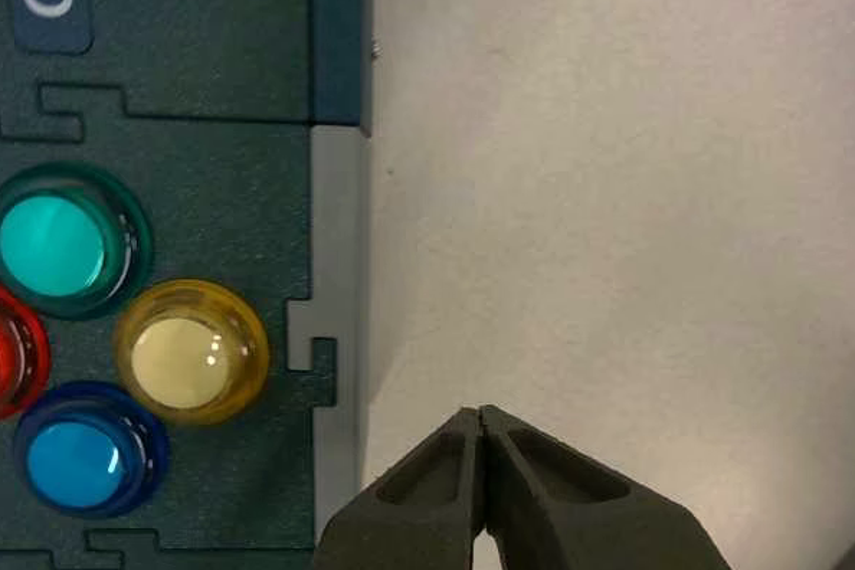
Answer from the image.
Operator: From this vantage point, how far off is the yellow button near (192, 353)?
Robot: 13 cm
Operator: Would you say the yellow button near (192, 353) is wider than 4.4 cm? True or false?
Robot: false
